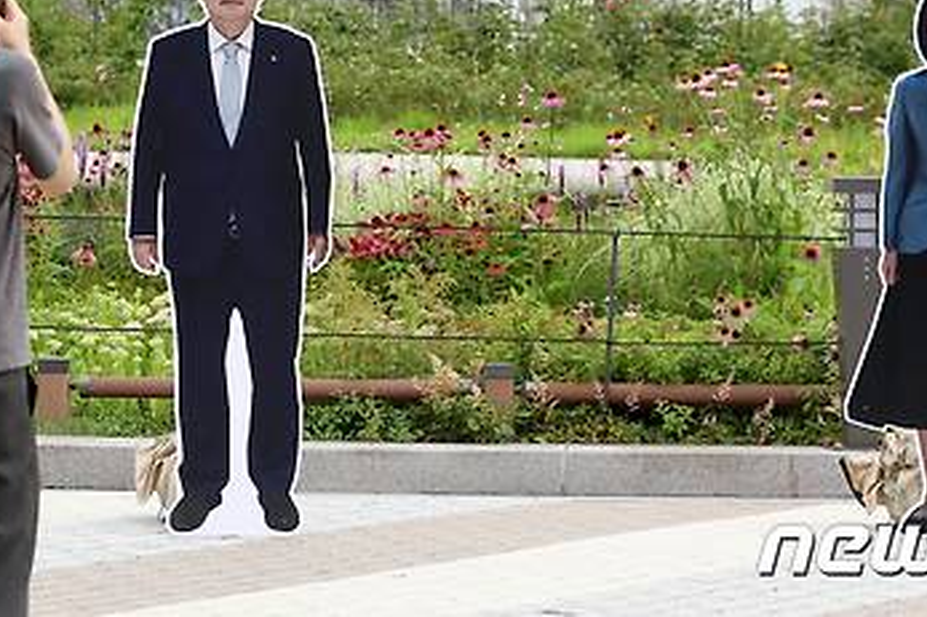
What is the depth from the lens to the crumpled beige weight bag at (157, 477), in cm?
1033.6
